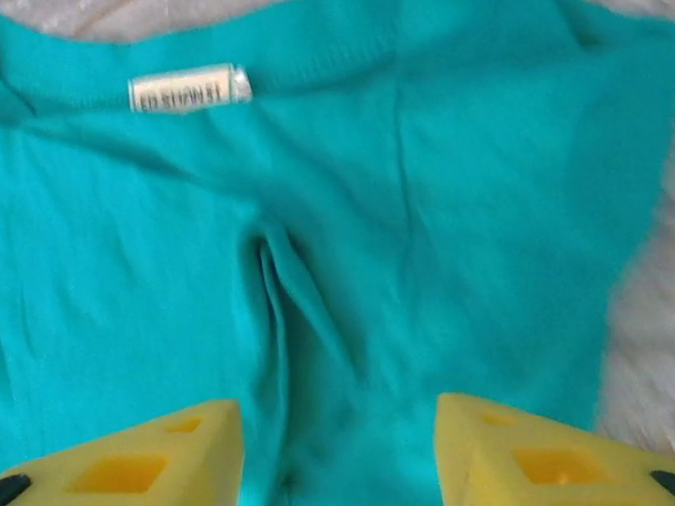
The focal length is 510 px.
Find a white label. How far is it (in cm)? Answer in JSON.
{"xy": [191, 89], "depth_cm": 14.9}
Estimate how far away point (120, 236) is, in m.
0.157
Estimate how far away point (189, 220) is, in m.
0.145
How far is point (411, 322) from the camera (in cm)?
12.2
